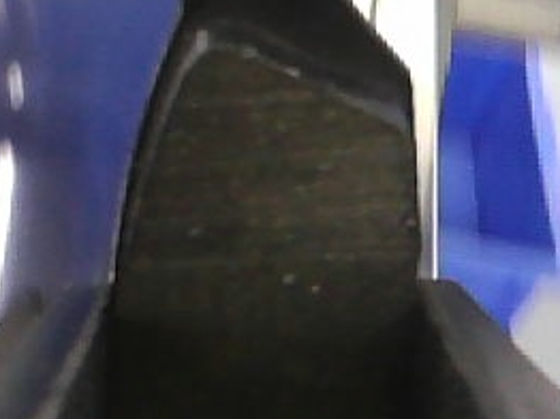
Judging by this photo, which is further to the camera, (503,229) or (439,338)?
(503,229)

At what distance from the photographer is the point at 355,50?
0.113m

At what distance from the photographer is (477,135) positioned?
52.48 inches

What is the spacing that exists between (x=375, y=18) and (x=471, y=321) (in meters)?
0.490

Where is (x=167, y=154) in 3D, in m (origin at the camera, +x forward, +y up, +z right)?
(0.110, 0.006, -0.012)

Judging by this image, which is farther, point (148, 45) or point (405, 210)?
point (148, 45)

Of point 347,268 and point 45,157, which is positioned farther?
point 45,157

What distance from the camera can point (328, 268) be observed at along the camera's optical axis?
0.377 ft

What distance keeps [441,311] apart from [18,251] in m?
0.378

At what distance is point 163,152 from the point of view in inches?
4.31

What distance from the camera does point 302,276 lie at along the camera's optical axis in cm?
11.5

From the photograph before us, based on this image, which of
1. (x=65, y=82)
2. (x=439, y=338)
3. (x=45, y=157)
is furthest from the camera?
(x=65, y=82)

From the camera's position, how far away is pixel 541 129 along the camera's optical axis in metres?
1.136

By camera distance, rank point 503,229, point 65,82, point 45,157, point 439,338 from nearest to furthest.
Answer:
point 439,338 < point 45,157 < point 65,82 < point 503,229

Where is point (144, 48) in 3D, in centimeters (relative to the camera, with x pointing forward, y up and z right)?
(56.2, 8.7, -7.3)

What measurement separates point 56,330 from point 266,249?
0.023 metres

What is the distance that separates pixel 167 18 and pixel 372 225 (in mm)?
487

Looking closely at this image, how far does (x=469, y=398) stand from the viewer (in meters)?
0.094

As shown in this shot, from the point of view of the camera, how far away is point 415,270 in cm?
11.5

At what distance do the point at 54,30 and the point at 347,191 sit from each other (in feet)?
1.586

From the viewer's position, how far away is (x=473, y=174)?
1.331 m

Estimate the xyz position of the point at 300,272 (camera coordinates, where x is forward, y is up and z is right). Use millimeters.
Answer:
(115, -7, 2)

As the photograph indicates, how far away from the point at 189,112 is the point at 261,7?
1.5 cm
